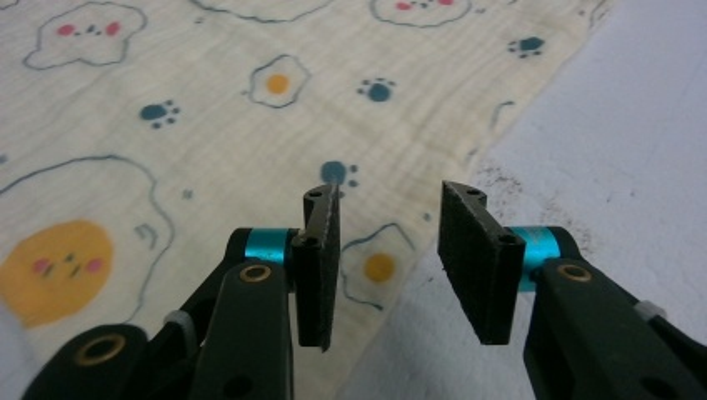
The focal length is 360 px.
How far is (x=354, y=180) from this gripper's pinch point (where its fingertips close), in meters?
0.030

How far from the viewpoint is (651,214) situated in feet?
0.434

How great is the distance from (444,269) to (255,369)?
86 mm

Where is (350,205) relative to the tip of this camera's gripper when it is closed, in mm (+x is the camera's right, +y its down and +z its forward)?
(-10, -4, 20)

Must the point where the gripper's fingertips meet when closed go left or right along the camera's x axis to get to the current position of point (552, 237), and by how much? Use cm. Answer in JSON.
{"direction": "right", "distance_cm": 3.4}

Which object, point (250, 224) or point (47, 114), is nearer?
point (250, 224)

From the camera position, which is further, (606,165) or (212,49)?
(212,49)

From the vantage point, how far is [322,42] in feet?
0.579

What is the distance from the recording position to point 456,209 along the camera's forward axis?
92mm

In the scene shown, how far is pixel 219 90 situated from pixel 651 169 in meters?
0.181

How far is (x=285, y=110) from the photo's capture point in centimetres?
15.4

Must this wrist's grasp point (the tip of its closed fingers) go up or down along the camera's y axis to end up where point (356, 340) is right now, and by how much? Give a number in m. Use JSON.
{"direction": "down", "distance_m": 0.036}

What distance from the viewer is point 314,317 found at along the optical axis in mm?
74

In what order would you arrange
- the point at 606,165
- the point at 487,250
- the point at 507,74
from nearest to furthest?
the point at 487,250 < the point at 606,165 < the point at 507,74

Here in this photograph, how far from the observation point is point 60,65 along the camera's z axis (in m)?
0.167

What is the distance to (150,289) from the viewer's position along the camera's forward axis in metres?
0.117

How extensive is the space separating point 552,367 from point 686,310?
8.8 centimetres

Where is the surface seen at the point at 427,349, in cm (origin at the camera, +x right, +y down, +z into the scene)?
(2.2, 4.5, 10.9)

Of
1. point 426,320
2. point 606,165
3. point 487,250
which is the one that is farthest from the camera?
point 606,165

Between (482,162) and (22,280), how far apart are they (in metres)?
0.167

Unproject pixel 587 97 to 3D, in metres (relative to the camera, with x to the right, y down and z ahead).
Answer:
(0.105, -0.046, 0.161)

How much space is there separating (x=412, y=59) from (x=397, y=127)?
4.3 centimetres

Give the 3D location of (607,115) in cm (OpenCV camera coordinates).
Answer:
(11.0, -3.6, 15.5)

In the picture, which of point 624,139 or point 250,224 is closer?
point 250,224

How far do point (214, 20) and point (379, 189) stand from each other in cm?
12.8

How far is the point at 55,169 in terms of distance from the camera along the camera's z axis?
139 mm

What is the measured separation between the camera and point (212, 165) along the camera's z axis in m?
0.141
